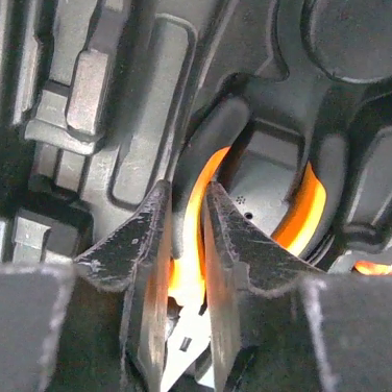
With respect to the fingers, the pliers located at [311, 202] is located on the right.
